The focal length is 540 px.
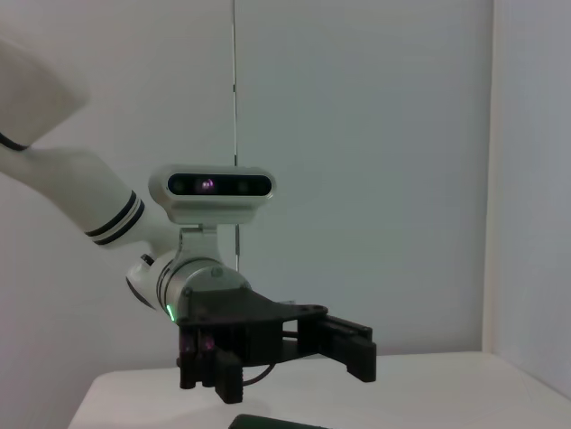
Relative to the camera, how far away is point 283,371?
0.75 metres

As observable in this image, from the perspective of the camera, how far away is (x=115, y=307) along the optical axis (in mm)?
775

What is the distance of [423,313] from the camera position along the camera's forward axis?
0.82 meters

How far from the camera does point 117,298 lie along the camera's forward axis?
2.538 feet

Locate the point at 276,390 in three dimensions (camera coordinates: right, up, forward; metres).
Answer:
(-0.011, -0.222, 0.690)

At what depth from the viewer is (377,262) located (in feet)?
2.63

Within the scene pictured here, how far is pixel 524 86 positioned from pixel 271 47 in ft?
1.10

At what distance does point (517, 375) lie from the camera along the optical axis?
0.71 meters

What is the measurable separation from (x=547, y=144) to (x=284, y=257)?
370 mm

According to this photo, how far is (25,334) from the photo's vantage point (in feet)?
2.52

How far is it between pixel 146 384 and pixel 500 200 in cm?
54.5

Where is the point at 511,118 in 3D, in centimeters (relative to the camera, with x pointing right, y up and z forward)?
(30.4, 12.9, 73.7)

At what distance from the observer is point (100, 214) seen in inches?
17.18

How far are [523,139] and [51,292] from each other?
0.67m

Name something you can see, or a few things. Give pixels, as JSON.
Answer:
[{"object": "case", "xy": [281, 423]}]
